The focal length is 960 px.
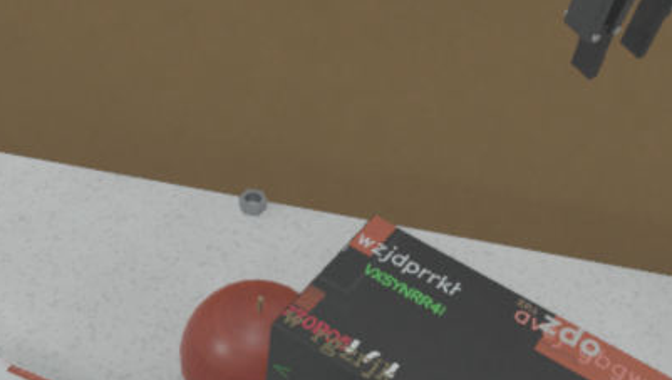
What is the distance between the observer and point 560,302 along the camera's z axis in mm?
611

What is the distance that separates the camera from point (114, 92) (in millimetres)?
1060

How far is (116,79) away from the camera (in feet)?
3.434

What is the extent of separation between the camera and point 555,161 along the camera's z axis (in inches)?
40.65

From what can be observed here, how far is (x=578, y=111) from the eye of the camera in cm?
98.3

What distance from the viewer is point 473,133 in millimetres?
1023
